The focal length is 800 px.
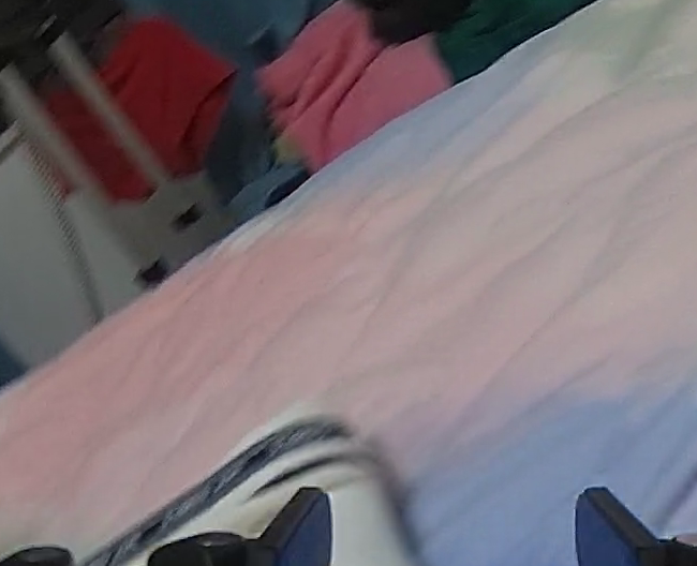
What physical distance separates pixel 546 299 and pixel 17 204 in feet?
5.62

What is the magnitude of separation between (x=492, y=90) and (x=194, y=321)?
0.987 feet

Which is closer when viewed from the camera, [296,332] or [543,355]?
[543,355]

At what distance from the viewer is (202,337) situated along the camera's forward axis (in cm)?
59.8

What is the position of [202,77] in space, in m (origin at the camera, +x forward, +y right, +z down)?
(1.389, -0.267, -0.367)

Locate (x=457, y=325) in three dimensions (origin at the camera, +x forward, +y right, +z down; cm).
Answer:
(40.8, 5.6, 2.2)

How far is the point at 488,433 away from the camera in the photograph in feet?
1.08

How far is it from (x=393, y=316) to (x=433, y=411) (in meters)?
0.10

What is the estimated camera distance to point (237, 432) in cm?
46.6

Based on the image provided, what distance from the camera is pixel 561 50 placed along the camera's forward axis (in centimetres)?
61.2

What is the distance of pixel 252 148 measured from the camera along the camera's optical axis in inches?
61.81

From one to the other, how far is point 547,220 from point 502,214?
3.8 centimetres

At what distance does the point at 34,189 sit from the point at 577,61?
5.067 feet

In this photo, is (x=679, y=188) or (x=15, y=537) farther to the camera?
(x=15, y=537)

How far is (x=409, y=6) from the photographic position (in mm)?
1371

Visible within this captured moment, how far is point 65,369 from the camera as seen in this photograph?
700 mm

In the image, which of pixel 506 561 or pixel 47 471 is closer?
pixel 506 561

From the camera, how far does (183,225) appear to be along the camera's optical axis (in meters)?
1.48

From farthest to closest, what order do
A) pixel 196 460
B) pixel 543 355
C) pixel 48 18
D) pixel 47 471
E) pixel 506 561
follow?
pixel 48 18 → pixel 47 471 → pixel 196 460 → pixel 543 355 → pixel 506 561

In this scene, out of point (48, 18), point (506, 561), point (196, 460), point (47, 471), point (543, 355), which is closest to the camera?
point (506, 561)

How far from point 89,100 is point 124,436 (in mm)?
972

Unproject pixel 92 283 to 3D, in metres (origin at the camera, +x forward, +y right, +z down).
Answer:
(1.899, -0.631, -0.004)

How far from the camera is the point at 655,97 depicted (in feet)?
1.55
